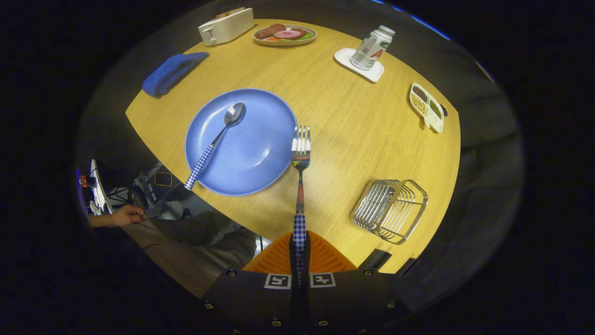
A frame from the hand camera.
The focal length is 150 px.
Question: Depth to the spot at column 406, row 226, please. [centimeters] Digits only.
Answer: 28.4

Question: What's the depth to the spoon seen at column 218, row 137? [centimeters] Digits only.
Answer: 23.7

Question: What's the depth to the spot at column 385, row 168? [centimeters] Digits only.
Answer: 28.3

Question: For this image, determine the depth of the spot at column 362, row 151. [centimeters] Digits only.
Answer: 28.0

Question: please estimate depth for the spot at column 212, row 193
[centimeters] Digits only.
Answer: 24.4

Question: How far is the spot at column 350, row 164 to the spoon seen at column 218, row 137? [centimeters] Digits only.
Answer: 24.8

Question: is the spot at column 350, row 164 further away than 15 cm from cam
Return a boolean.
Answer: True

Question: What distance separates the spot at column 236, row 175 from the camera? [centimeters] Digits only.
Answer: 24.1

